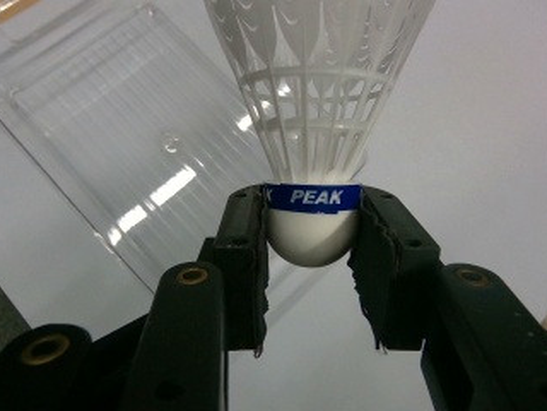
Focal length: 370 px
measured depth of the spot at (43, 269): 11.0 inches
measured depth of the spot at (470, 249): 12.1 inches
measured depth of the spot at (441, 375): 2.6 inches
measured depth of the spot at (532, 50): 14.2 inches
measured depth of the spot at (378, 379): 10.9 inches
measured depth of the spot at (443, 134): 13.0 inches
